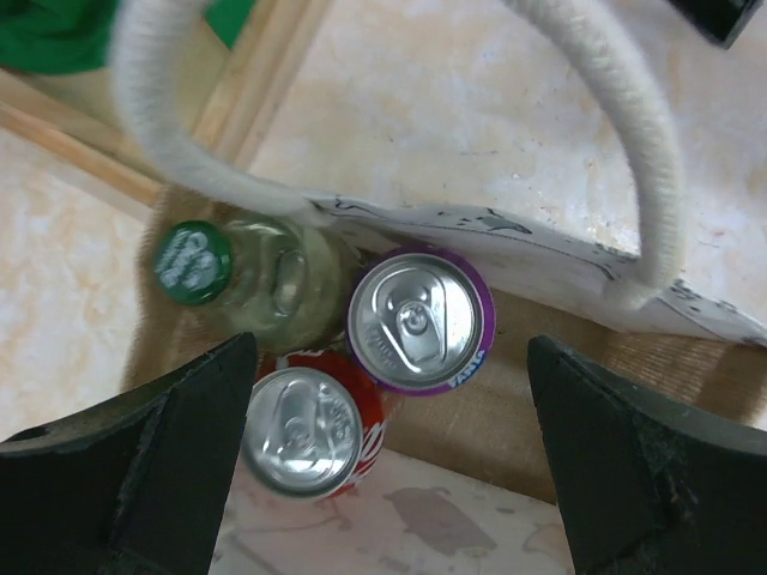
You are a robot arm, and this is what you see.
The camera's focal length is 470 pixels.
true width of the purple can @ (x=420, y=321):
60 millimetres
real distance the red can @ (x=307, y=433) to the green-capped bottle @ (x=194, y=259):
86 millimetres
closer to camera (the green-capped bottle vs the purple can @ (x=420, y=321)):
the green-capped bottle
